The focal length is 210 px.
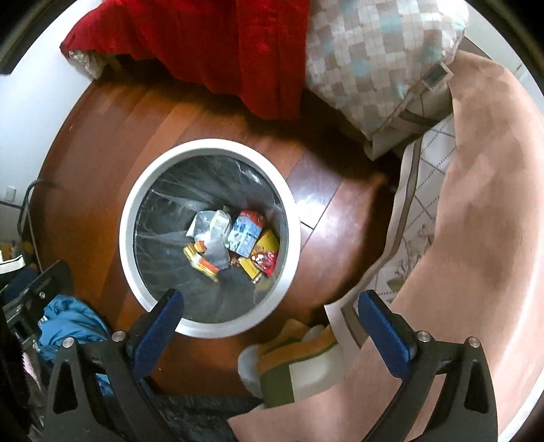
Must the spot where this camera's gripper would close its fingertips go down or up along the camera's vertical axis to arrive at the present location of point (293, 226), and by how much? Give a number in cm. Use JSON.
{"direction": "up", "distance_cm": 4.1}

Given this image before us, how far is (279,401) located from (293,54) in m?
0.492

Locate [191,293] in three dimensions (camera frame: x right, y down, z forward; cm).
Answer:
(-12.4, 10.0, 30.6)

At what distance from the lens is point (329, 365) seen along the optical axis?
210 mm

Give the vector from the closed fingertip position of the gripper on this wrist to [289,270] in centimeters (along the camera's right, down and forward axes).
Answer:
(1.9, 0.4, 8.2)

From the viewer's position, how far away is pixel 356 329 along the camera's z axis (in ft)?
0.676

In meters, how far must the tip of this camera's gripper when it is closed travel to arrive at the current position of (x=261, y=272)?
0.310

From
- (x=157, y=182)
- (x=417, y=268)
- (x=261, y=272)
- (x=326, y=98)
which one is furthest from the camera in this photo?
(x=261, y=272)

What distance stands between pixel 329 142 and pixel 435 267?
0.448m

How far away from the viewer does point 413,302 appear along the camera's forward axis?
0.137 metres

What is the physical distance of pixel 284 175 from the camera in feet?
1.644

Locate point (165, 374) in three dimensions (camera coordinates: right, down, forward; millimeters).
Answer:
(-319, 438, 472)

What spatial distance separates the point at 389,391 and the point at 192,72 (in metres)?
0.682

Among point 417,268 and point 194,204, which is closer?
point 417,268

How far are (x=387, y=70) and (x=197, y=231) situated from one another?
0.424 metres

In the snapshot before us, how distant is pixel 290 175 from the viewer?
500 millimetres

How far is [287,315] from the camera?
46.2 centimetres

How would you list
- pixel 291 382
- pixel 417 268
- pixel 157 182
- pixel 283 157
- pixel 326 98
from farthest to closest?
pixel 283 157, pixel 326 98, pixel 157 182, pixel 291 382, pixel 417 268

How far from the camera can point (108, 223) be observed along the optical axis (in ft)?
1.809

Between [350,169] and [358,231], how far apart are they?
155mm

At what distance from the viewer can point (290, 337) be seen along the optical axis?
433 mm

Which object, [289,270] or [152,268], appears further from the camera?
[152,268]

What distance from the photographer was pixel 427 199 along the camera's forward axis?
0.216m

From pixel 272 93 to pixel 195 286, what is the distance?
0.397 metres

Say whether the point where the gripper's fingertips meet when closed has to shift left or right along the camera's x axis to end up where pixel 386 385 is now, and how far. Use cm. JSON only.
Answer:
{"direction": "right", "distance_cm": 8.5}

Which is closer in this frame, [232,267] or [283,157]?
[232,267]

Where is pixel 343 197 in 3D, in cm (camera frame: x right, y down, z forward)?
(17.6, -8.0, 47.9)
